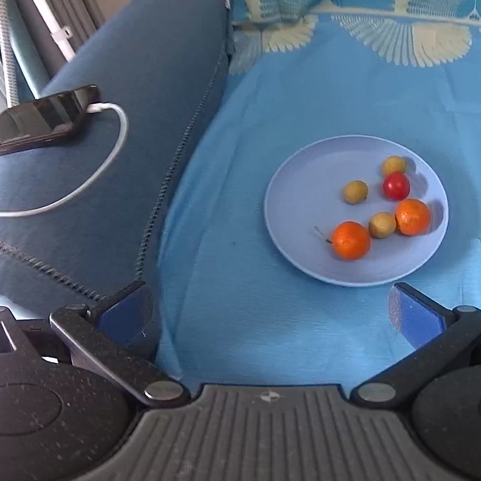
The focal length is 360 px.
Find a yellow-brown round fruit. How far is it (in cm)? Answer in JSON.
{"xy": [357, 190], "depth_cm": 39.2}
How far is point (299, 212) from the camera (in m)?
0.400
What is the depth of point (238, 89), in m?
0.541
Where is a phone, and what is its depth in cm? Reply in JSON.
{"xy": [43, 121], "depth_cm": 31.9}
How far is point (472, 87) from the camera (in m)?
0.495
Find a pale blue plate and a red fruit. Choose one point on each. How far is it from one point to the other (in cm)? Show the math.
Pale blue plate: at (303, 200), depth ≈ 40.8 cm
Red fruit: at (395, 185), depth ≈ 38.7 cm
Offset across the image ≈ 10.3 cm
Depth offset = 40.8 - 38.7 = 2.1 cm
Straight-line distance = √(offset across the image² + depth offset²) = √(10.3² + 2.1²) = 10.5 cm
